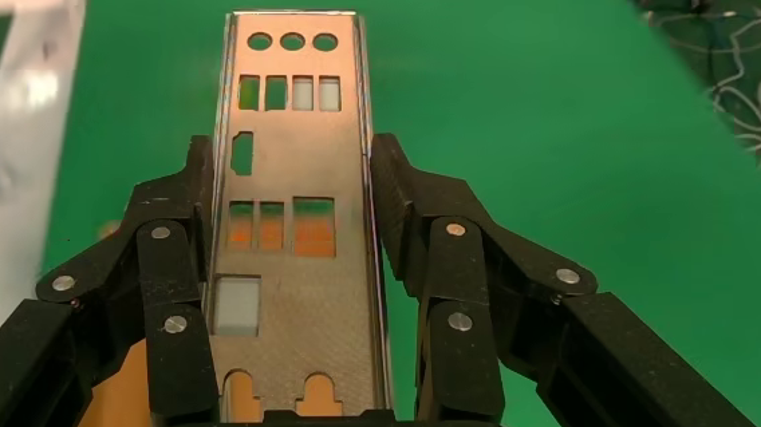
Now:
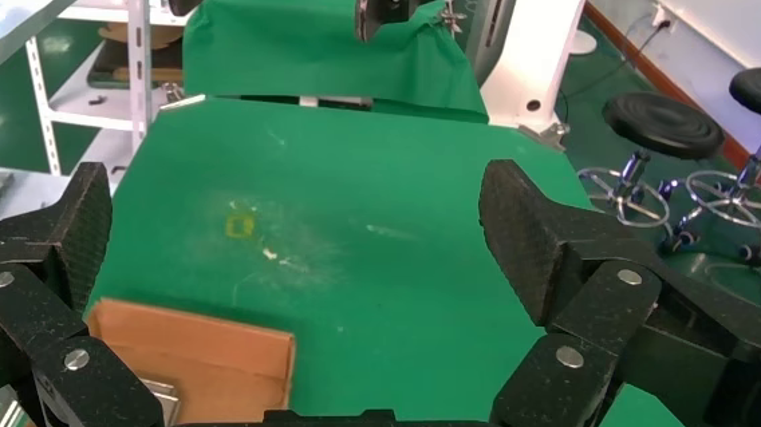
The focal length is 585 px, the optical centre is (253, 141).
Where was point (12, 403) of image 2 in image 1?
hidden
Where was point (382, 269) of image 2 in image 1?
[416, 103]
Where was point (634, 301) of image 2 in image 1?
on the gripper
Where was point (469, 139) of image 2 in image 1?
out of view
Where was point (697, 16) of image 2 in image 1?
out of view
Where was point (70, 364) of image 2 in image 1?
on the gripper
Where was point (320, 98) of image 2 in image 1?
out of view
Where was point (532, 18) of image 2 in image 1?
out of view
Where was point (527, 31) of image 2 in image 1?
out of view
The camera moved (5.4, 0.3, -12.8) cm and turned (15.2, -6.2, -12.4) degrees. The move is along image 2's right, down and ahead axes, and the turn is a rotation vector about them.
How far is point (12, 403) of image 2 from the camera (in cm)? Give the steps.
Same point in image 1: hidden, so can't triangulate
Estimated depth: about 47.3 cm
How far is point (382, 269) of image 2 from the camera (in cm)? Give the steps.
Same point in image 1: (416, 103)
Lens distortion: small
Without the rotation = (416, 103) rotated by (-15.2, 6.2, 12.4) degrees = (479, 306)
Parallax in x = 479 - 382 = 97 px
Pixels from centre = 479 - 253 = 226 px
Depth = (focal length * move right - pixels from centre * move ahead) / parallax = (585 * 5.4 - 226 * (-12.8)) / 97 = (3159 - (-2892.8)) / 97 = 6051.8 / 97 = 62.4 cm
